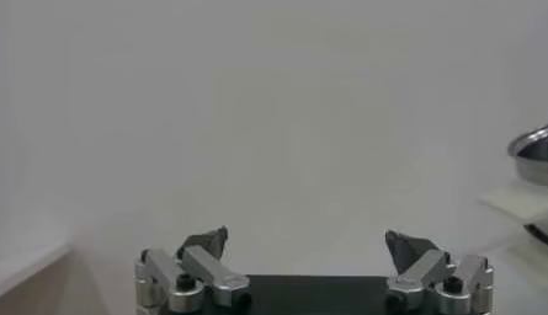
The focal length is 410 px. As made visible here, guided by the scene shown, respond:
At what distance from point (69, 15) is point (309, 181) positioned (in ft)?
1.530

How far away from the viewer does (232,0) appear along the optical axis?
63.3cm

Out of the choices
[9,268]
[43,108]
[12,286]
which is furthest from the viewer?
[43,108]

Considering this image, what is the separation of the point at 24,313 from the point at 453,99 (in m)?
0.812

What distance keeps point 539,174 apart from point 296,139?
1.255ft

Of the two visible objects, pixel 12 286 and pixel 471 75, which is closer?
pixel 12 286

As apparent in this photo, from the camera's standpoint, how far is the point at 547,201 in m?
0.305

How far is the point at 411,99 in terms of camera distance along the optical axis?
644mm

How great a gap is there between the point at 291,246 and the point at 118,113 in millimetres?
356

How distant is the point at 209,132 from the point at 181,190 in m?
0.107

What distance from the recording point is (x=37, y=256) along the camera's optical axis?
0.653 meters

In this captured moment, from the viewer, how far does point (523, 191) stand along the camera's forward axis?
0.337m

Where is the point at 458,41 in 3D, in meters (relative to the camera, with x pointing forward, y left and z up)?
(0.630, -0.299, 0.187)

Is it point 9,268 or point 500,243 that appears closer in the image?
point 9,268

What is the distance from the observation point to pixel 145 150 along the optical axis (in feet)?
2.199

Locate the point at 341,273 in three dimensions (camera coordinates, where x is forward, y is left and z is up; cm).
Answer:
(68.7, -11.5, -19.5)

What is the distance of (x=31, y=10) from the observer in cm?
64.5

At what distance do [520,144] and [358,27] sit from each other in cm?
31.2

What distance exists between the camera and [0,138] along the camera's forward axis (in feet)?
2.222

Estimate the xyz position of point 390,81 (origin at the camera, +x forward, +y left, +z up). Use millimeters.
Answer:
(642, -190, 122)

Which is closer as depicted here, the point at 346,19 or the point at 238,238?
the point at 346,19

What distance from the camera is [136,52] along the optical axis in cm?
64.8

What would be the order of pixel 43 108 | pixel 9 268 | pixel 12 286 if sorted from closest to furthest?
pixel 12 286 < pixel 9 268 < pixel 43 108
